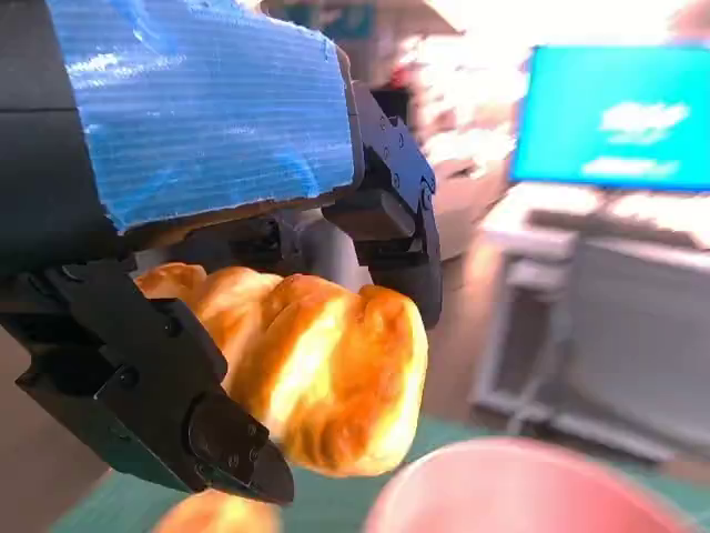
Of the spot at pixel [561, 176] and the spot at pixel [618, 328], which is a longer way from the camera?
The spot at pixel [561, 176]

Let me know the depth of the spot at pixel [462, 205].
Around 2.74 m

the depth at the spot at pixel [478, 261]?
Around 3.06 m

